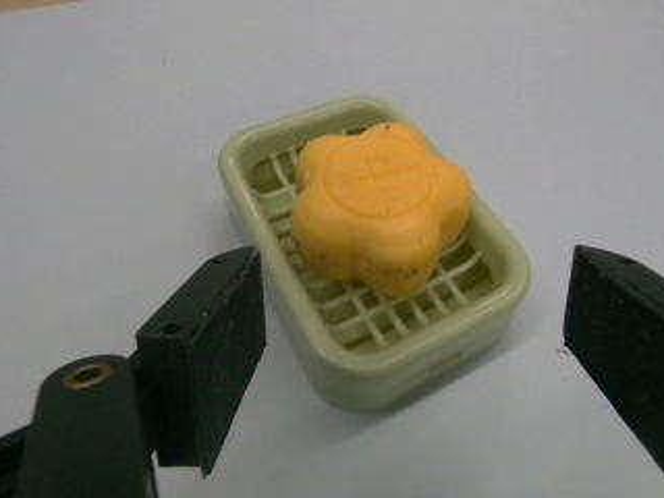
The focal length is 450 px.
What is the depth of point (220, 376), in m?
0.074
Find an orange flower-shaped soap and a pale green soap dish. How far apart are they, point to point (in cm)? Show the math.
Orange flower-shaped soap: at (380, 204), depth ~ 14.5 cm
Pale green soap dish: at (384, 360), depth ~ 13.8 cm
Difference in the image plane ~ 4.8 cm
Depth difference = 14.5 - 13.8 = 0.7 cm
Distance = sqrt(difference in the image plane**2 + depth difference**2) = sqrt(4.8**2 + 0.7**2) = 4.9 cm
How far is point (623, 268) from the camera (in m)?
0.085
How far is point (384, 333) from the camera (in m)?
0.161
